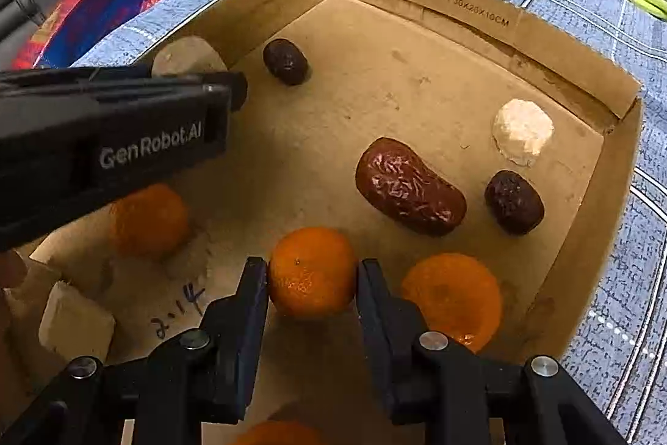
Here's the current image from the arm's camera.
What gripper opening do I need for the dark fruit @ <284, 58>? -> 1.9 centimeters.
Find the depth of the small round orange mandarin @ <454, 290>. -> 10.8 centimeters.
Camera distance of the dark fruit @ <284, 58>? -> 18.1 centimeters.
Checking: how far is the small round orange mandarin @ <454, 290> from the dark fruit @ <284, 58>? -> 13.2 centimeters.
